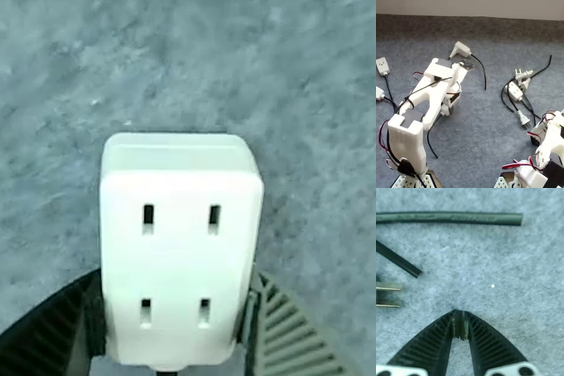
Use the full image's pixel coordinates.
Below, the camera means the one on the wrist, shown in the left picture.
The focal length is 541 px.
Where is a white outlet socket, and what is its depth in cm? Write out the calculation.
Position in the image: (180, 241)
Opposite edges: (101, 252), (253, 252)
Apparent size = 253 - 101 = 152 px
Physical size ≈ 3.1 cm
Depth = focal length * physical size / apparent size = 541 * 3.1 / 152 = 11.0 cm
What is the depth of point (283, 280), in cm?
13.9
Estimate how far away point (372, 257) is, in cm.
13.5
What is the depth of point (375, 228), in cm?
13.0
